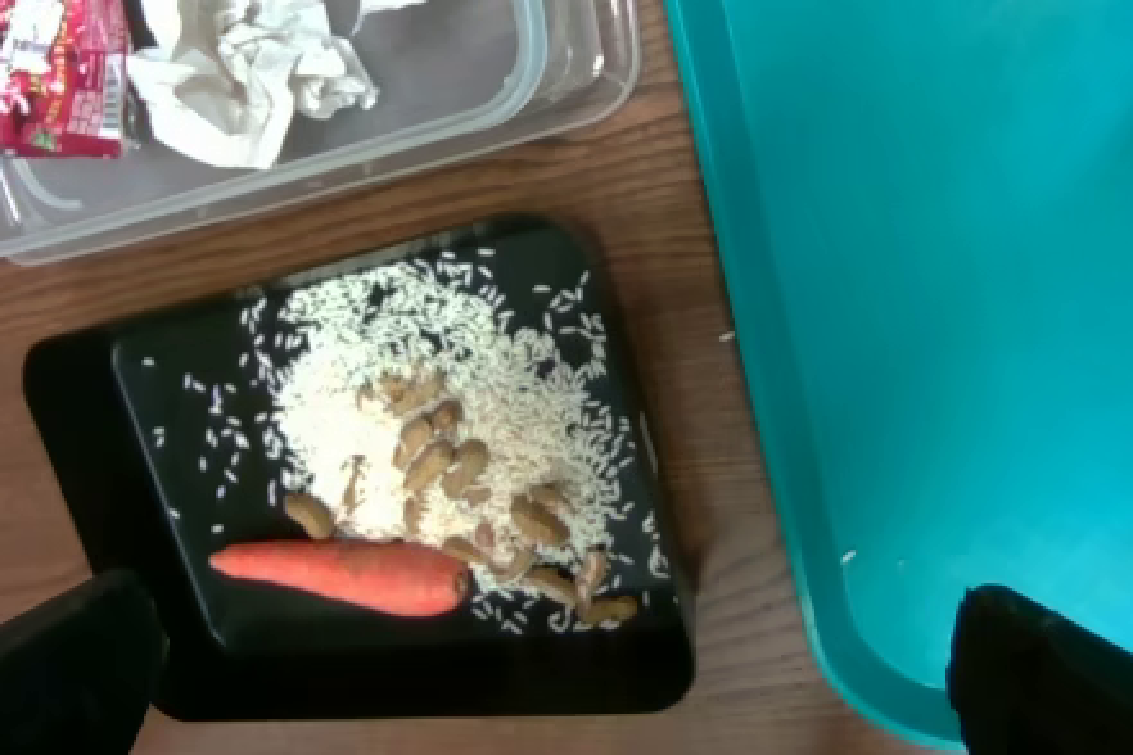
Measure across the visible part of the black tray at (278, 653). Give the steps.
Actual span ~ 19.4 cm
Opposite edges: (301, 272), (414, 715)
Span in the image = sqrt((414 - 301)**2 + (715 - 272)**2) = 457 px
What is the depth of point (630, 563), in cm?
33.0
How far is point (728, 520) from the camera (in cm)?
31.5
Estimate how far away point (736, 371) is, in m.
0.301
